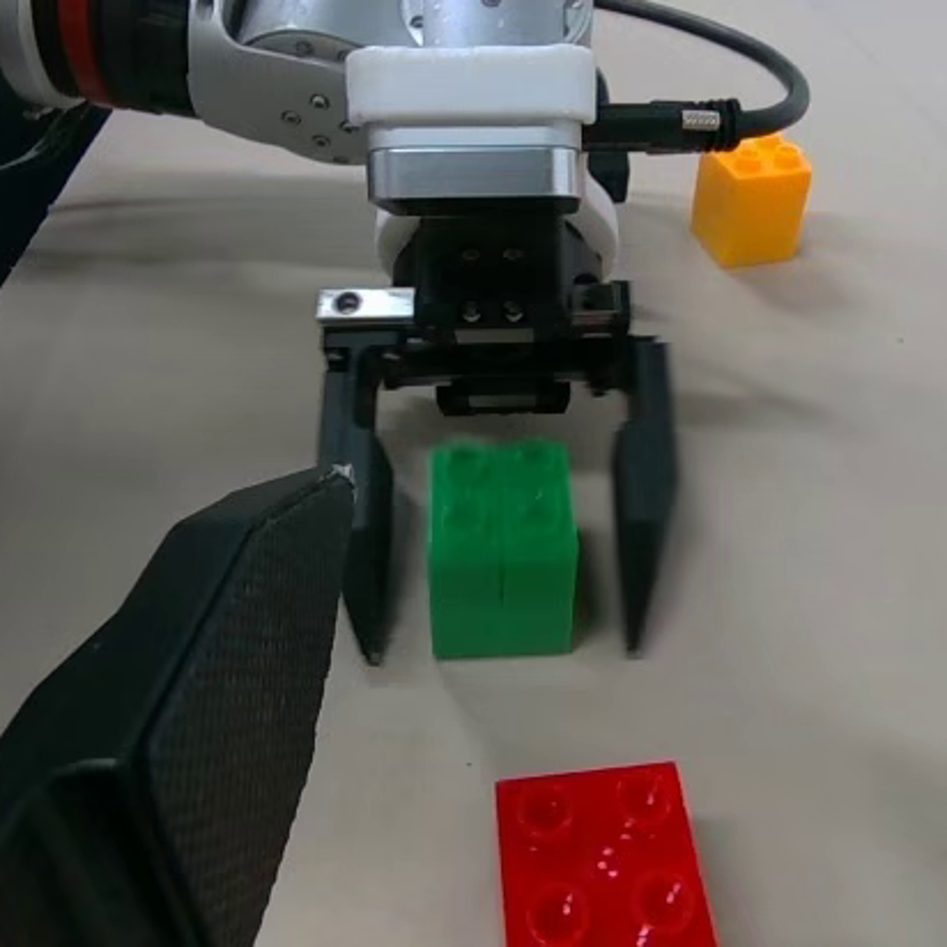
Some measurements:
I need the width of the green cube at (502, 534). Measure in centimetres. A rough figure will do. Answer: I'd put it at 3 cm.
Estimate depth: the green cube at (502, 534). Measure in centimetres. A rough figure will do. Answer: Its depth is about 20 cm.
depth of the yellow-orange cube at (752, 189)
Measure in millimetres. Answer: Approximately 330 mm.
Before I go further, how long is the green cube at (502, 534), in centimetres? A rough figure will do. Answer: Estimated 5 cm.
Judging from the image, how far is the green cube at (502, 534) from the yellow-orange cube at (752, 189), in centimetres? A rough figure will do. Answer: Best guess: 19 cm.
